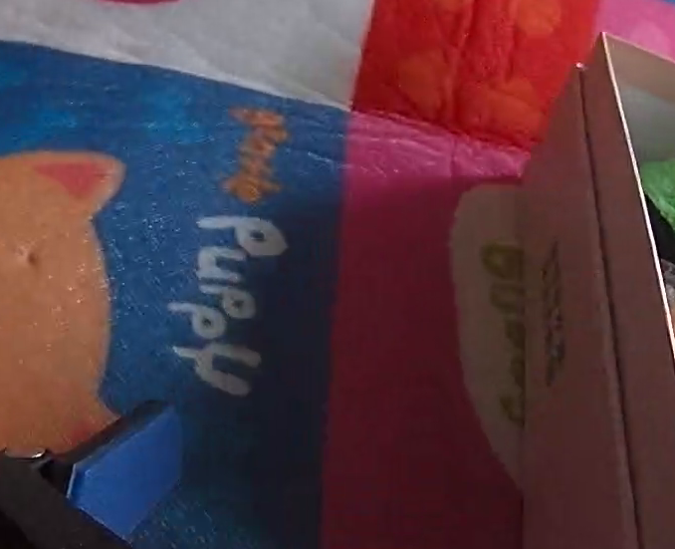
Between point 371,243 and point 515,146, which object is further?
point 515,146

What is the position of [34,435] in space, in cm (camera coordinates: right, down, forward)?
(-7.1, 3.8, 16.0)

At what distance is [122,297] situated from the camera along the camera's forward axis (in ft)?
0.640

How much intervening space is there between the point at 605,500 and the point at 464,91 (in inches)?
8.19

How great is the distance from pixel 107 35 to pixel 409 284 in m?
0.158

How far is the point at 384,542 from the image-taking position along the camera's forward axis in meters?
0.165

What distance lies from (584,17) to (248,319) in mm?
209

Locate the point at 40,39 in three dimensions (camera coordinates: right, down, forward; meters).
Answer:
(-0.120, -0.091, 0.271)

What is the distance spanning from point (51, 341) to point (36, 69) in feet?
0.421

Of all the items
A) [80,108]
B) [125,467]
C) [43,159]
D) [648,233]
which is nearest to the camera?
[125,467]

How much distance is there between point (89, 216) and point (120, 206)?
0.035 feet

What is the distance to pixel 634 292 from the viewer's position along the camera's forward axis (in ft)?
0.472

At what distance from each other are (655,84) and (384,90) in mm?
109

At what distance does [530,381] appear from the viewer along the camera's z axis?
0.202 m

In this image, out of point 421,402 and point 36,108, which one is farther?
point 36,108

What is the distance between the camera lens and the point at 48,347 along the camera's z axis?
0.583 feet

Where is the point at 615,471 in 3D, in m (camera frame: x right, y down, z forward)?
(0.050, 0.037, 0.127)

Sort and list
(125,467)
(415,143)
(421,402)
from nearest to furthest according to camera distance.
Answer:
(125,467)
(421,402)
(415,143)

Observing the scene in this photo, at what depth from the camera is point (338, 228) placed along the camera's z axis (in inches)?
9.28

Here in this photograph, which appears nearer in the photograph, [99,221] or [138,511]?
[138,511]

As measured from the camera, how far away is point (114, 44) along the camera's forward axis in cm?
27.7

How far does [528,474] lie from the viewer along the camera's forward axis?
18.2cm

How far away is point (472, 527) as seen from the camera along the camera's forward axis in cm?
17.2
